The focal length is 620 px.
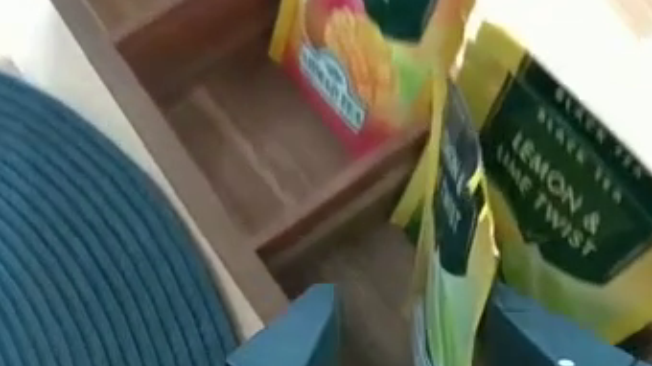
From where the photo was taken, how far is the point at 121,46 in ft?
0.606

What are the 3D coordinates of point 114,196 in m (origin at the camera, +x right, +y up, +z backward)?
(-0.071, -0.005, -0.215)

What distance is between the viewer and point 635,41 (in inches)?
8.34

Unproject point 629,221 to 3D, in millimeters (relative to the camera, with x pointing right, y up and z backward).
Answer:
(58, -7, -116)

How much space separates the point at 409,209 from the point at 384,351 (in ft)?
0.137

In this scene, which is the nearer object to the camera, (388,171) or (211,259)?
(388,171)

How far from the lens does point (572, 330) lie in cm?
8.3

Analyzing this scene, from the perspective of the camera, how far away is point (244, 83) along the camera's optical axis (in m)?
0.219

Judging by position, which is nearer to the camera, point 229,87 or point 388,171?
point 388,171

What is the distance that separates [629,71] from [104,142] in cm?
18.2

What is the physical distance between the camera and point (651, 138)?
0.647ft

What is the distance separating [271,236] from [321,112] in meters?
0.060

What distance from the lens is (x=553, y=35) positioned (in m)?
0.217

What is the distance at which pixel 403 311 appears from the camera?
18.3 centimetres

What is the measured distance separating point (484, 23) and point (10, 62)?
0.192 meters

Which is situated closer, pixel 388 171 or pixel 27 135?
pixel 388 171

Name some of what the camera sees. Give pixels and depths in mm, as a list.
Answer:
- green-yellow sachet (451, 292): 112 mm

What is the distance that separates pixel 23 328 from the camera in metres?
0.201
